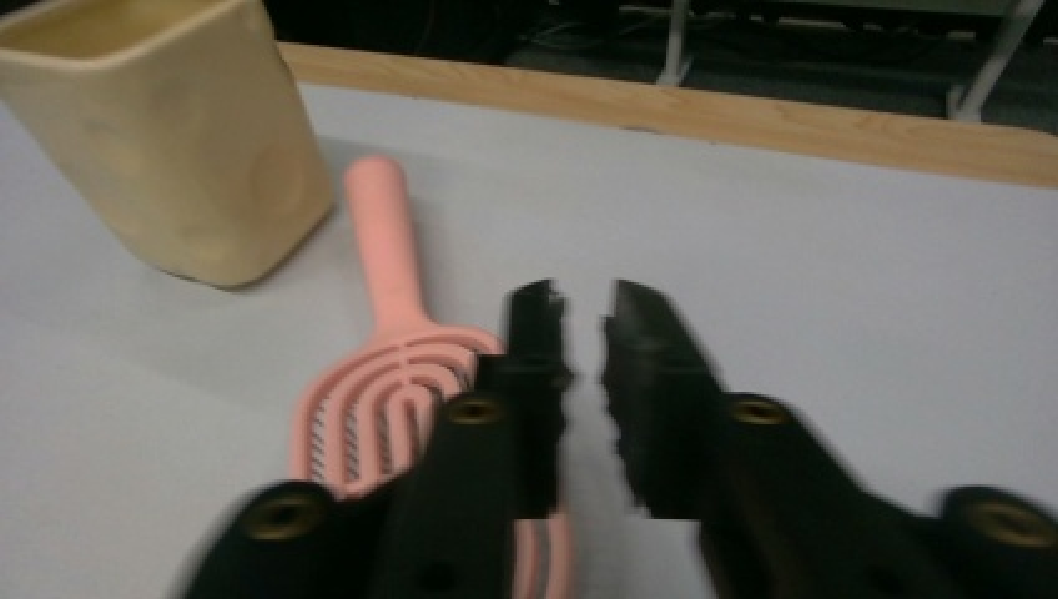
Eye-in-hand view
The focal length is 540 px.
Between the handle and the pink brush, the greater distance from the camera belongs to the handle.
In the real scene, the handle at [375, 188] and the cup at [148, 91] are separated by 9.0 cm, point to point.
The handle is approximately 2.3 cm in width.
